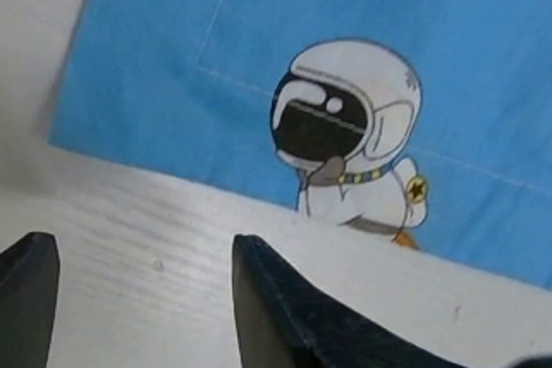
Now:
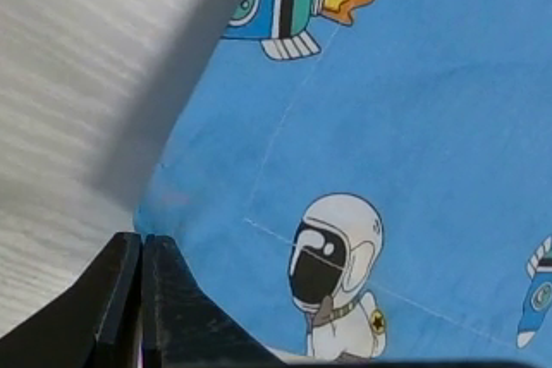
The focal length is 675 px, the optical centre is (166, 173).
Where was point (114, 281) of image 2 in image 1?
on the gripper
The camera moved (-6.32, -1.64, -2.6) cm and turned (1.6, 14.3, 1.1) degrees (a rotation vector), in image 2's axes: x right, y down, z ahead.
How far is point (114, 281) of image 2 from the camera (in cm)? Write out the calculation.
Same point in image 1: it moves with the camera, so can't triangulate
Depth by eye ≈ 11.2 cm
